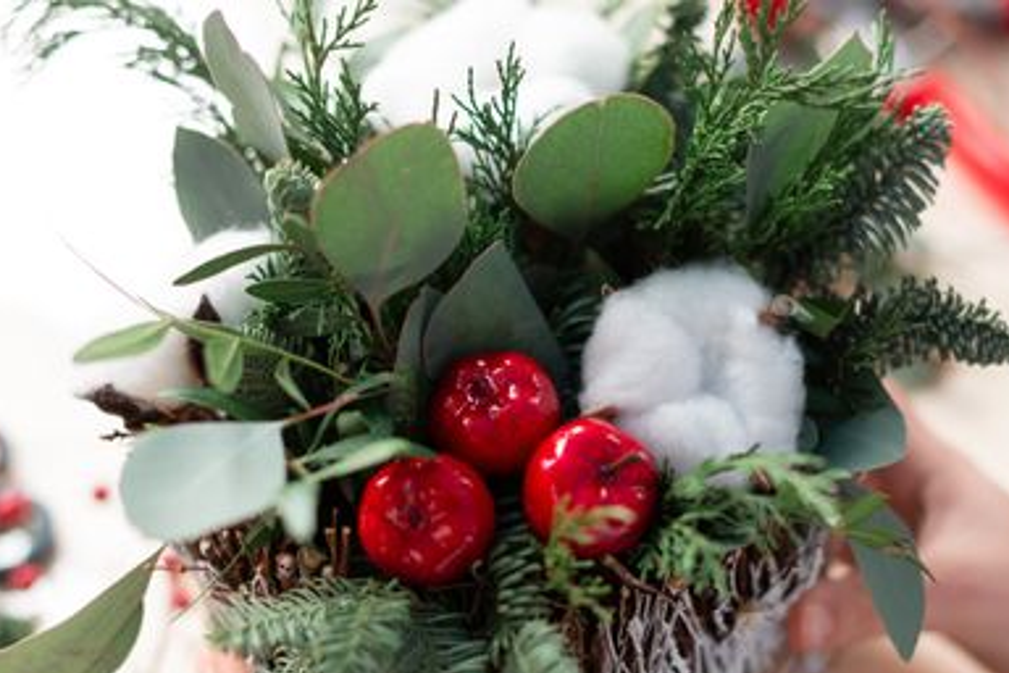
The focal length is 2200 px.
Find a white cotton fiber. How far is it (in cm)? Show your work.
Position in the image: (695, 366)
Edges: (597, 324), (802, 411)
Apparent span = √((802 - 597)² + (411 - 324)²) = 223 px
Real span ≈ 6.0 cm
Distance = focal length · real span / apparent span = 2200 · 6.0 / 223 = 59.2 cm
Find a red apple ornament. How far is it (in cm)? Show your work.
Position in the image: (592, 485)
Edges: (537, 450), (650, 521)
Apparent span = √((650 - 537)² + (521 - 450)²) = 133 px
Real span ≈ 3.5 cm
Distance = focal length · real span / apparent span = 2200 · 3.5 / 133 = 57.9 cm
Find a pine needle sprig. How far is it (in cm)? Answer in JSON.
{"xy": [923, 329], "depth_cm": 62.9}
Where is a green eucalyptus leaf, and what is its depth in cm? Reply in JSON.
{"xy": [64, 653], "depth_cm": 58.6}
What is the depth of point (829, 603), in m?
0.710
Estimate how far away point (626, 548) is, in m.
0.584
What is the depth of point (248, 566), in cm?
61.0
